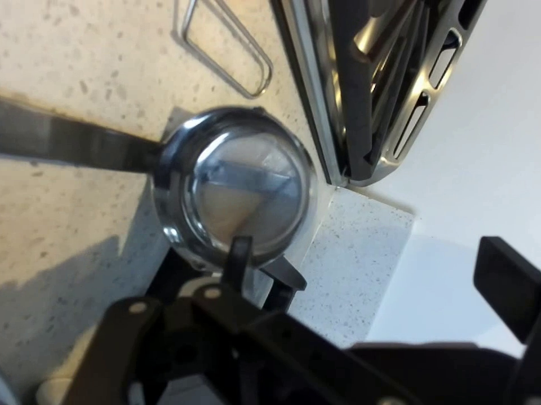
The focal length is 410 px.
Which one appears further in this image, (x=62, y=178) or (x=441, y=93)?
(x=441, y=93)

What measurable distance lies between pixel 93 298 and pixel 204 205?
5.8 centimetres

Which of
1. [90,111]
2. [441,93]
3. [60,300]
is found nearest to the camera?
[90,111]

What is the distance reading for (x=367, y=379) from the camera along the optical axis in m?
0.073

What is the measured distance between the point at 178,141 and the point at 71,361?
100mm

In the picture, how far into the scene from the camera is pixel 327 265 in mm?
492

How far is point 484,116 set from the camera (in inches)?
19.95

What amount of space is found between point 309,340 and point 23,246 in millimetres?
95

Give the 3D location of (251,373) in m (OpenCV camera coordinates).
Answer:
(-0.004, 0.040, 0.096)

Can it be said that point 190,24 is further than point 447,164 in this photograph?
No

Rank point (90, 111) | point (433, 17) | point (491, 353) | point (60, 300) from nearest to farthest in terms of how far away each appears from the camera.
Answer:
point (491, 353), point (90, 111), point (60, 300), point (433, 17)

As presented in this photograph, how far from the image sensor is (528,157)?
486 mm

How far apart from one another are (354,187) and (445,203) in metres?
0.111

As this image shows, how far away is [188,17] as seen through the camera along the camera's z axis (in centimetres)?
15.5

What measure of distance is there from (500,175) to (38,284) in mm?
499

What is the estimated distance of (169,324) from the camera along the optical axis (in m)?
0.111

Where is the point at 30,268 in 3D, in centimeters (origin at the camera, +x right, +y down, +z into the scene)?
(-7.7, 2.1, 13.5)

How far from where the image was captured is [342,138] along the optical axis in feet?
1.162

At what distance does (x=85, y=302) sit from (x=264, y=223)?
0.261 ft

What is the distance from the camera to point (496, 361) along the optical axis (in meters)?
0.089

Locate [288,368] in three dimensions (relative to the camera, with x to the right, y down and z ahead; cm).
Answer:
(0.4, 3.3, 8.1)

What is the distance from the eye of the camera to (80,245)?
15.2 centimetres
